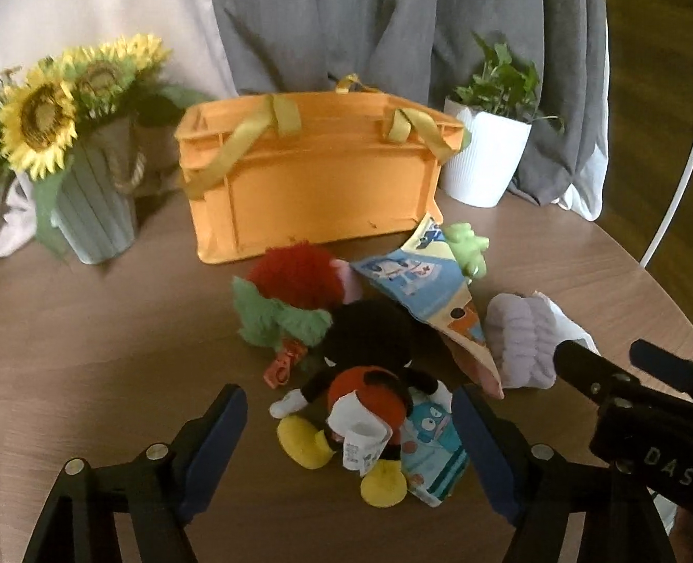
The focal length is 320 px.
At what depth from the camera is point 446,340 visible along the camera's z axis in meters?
0.23

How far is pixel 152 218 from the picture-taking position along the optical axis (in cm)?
38.5

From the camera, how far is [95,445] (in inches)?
6.18

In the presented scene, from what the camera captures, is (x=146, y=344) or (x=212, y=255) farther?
(x=212, y=255)

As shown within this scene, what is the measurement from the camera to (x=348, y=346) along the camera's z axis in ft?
0.61

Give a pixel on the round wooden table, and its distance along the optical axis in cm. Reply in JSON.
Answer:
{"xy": [93, 345], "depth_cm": 22.3}

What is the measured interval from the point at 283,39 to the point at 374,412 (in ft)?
1.53

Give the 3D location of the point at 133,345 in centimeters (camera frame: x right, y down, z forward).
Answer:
(-18.6, 5.3, 22.9)

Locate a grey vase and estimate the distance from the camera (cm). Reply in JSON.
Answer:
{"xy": [88, 210], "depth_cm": 25.8}

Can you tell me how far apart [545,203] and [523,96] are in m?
0.24

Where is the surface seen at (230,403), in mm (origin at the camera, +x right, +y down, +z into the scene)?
(-37, 39, 92)

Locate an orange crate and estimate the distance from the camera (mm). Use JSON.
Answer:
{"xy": [311, 179], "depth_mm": 294}

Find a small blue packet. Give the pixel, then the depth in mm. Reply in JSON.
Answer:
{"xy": [434, 449], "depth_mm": 160}

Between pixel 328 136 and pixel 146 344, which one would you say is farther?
pixel 328 136

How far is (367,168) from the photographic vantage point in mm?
306

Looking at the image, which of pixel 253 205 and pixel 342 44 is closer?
pixel 253 205

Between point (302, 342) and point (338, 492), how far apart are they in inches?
3.99

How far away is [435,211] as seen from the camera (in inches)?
14.83

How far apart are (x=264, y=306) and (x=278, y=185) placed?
5.37 inches

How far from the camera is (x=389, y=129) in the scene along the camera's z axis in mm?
268

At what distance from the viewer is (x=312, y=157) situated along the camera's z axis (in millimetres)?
277
